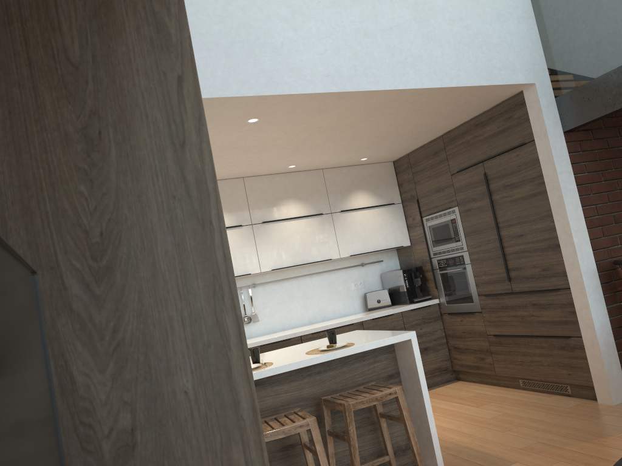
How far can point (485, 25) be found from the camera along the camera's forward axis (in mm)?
3930

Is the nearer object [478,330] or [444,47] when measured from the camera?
[444,47]

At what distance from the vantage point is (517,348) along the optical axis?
15.1 feet

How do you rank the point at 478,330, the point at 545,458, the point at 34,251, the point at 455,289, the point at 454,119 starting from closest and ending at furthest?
the point at 34,251 < the point at 545,458 < the point at 454,119 < the point at 478,330 < the point at 455,289

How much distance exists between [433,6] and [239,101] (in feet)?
5.34

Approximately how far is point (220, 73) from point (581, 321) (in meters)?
3.08

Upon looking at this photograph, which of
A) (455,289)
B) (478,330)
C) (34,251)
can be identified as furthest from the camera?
(455,289)

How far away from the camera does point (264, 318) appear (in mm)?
5434

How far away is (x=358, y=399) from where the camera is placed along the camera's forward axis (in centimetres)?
292

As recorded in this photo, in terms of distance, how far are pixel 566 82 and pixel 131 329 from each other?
4.24 meters

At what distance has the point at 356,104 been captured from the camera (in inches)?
146

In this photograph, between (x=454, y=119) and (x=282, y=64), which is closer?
(x=282, y=64)

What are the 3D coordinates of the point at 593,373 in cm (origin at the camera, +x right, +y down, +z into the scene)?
(206, 102, 393)

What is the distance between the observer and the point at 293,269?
563 cm

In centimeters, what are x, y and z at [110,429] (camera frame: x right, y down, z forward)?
(-19, 18, 50)

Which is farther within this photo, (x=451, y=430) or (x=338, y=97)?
(x=451, y=430)

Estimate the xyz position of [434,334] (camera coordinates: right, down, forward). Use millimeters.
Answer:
(1247, 1031, 5460)

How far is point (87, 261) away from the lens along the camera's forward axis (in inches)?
20.4

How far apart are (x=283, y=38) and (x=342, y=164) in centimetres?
240

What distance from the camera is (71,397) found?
1.63 ft

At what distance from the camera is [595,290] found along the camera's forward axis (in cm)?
392

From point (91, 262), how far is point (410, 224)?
5434 mm

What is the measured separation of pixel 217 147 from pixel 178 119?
358 centimetres
